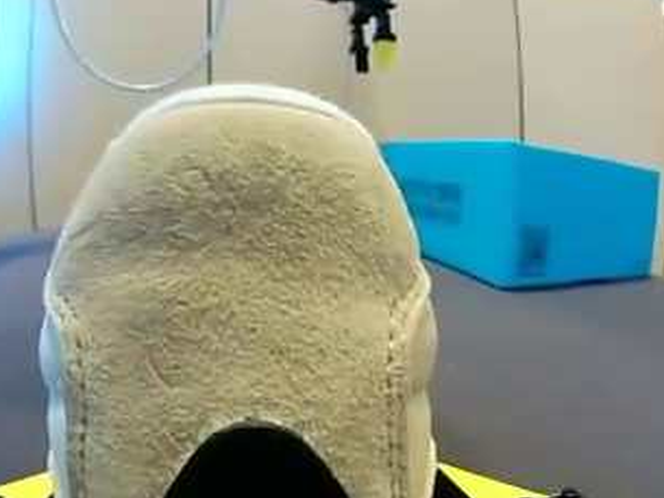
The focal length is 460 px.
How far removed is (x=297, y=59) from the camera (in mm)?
1849

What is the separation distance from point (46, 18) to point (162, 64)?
61.2 cm

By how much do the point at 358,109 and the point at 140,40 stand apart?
972mm

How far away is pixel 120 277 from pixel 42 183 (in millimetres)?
2044

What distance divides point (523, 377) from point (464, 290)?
0.180m

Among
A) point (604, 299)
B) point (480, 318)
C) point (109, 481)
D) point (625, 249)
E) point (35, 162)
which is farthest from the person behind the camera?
point (35, 162)

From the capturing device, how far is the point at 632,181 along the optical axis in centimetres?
47.3

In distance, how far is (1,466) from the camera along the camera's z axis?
133 mm

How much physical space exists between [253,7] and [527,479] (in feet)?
6.562

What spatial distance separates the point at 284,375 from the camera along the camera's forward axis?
0.060 meters

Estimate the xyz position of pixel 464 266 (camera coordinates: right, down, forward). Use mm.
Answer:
(143, 16, 479)

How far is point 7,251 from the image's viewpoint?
0.578m

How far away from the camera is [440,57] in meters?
1.967

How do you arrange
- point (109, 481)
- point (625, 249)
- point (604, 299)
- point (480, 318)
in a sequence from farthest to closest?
point (625, 249), point (604, 299), point (480, 318), point (109, 481)

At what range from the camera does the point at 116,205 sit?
0.200 ft

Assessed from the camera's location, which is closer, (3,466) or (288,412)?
(288,412)

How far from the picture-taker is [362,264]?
0.066 metres

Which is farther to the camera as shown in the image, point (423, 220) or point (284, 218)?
point (423, 220)

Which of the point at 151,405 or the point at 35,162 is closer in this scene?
the point at 151,405

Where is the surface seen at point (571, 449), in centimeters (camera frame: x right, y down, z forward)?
(11.2, 8.5, 17.3)

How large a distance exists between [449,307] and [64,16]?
1.999 m

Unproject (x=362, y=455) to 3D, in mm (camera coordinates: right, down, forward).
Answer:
(5, 29, 59)

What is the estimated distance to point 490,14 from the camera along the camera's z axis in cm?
194.2
